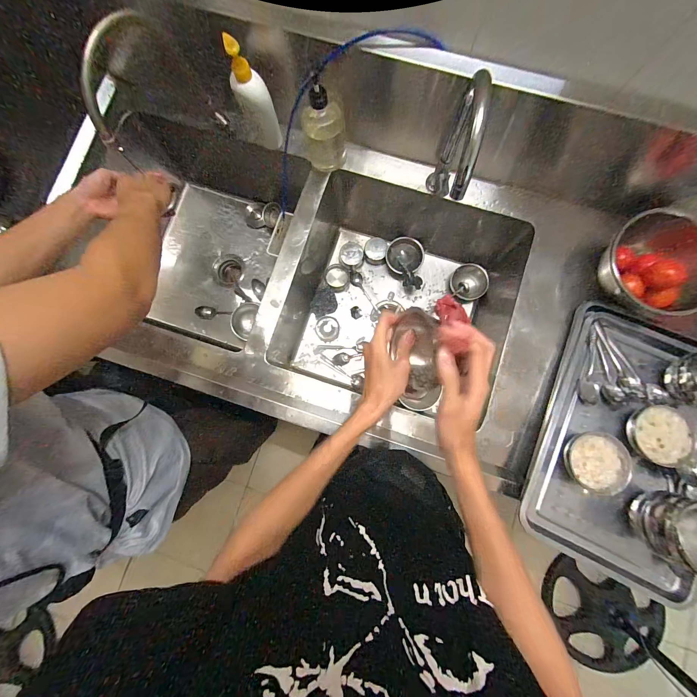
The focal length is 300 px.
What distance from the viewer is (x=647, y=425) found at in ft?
1.88

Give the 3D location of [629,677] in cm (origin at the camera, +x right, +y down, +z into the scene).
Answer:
(138.2, 162.3, 148.4)

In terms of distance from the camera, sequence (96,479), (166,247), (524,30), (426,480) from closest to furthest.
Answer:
(96,479), (426,480), (524,30), (166,247)

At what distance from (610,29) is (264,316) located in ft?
3.28

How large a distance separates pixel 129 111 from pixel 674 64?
1.30m

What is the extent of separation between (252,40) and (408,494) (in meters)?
0.95

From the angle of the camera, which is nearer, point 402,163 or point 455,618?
point 455,618

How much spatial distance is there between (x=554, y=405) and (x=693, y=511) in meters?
0.25

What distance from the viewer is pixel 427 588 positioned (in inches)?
13.78

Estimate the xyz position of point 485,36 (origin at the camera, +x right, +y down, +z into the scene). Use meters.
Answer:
(0.368, -0.839, 0.810)

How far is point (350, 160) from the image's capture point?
0.75 meters

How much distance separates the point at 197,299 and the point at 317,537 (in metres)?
0.88

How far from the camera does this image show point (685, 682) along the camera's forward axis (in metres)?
1.00

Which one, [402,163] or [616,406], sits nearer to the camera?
[616,406]

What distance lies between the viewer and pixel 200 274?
1017mm

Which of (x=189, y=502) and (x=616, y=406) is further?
(x=189, y=502)

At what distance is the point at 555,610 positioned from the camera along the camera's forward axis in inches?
53.47

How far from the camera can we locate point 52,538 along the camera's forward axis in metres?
0.36

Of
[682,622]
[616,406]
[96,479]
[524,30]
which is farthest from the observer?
[682,622]

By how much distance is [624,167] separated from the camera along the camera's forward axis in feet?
2.31

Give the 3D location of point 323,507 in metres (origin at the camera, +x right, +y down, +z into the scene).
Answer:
(-0.035, 0.227, 0.429)

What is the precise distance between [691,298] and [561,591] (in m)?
1.44

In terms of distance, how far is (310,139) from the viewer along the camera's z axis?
26.78 inches
